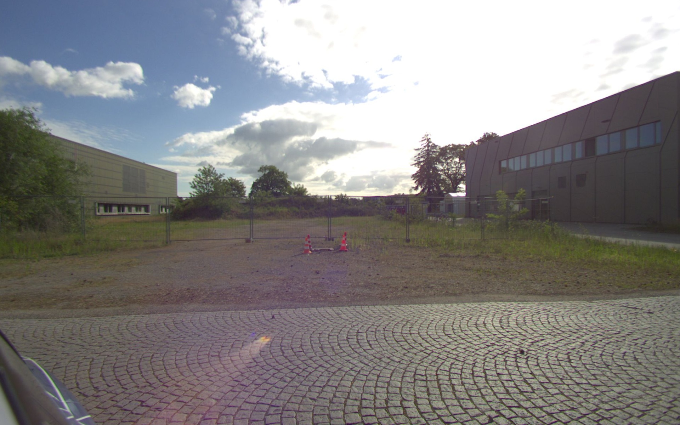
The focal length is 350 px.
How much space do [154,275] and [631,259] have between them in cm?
1277

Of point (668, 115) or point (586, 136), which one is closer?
point (668, 115)

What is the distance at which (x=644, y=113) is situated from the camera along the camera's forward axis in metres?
25.2

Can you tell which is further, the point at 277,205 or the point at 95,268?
the point at 277,205

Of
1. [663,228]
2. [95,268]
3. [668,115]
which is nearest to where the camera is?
[95,268]

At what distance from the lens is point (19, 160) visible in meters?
16.6

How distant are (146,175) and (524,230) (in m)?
68.0

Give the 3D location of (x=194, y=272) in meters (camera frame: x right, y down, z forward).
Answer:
(-3.37, 1.43, 8.47)

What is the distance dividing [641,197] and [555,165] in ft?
30.1

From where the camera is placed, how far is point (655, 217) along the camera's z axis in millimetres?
20747

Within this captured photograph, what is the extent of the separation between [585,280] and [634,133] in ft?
90.7

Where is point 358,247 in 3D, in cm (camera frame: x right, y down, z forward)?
(88, 130, 1303)

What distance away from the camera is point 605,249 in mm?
11678

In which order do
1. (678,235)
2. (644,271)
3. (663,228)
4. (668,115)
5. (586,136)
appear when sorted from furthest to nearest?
(586,136) → (668,115) → (663,228) → (678,235) → (644,271)

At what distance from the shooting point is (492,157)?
147ft

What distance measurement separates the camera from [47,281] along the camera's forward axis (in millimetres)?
7585

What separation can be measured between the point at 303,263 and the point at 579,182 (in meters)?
31.3

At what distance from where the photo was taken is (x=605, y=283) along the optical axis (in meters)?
6.95

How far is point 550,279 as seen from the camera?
7.49 metres

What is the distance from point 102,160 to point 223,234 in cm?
4298

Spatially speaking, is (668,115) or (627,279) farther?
(668,115)

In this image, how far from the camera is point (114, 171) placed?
184 feet

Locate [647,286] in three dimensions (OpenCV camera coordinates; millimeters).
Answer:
(5985, 1390, 6749)
